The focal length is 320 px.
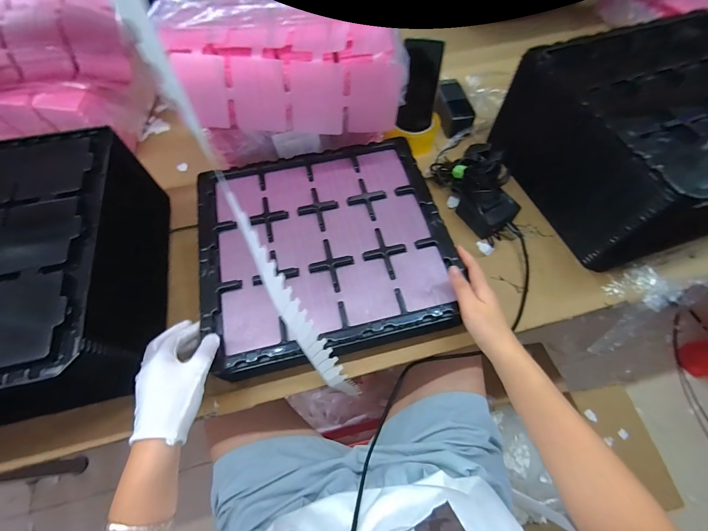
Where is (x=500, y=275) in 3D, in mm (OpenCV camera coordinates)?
(242, 16, 523)

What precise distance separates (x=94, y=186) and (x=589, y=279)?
2.406 ft

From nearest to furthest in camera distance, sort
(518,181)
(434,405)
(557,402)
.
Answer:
(557,402) < (434,405) < (518,181)

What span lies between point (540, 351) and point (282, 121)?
85.5 centimetres

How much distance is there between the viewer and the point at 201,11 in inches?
17.69

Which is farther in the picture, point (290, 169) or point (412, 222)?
point (290, 169)

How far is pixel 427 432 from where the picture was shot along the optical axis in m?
0.500

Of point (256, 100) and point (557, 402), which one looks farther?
point (256, 100)

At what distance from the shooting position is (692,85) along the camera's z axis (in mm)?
510

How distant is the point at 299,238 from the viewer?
19.36 inches

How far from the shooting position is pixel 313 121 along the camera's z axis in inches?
18.84

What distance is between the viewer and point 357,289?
0.447 metres

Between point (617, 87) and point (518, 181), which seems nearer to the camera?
point (617, 87)

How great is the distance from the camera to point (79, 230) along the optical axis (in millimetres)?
375

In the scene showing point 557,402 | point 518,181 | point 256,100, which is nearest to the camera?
point 557,402

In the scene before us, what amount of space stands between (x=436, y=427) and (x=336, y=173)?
0.453 metres

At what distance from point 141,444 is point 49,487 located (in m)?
1.268

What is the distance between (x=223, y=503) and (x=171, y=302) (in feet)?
1.051

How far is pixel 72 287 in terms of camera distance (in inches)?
13.51

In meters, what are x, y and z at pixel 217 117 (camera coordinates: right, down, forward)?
(-0.201, -0.218, 0.464)

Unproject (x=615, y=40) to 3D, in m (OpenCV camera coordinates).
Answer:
(0.473, -0.407, 0.571)

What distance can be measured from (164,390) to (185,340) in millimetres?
77

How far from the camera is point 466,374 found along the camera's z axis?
560 mm
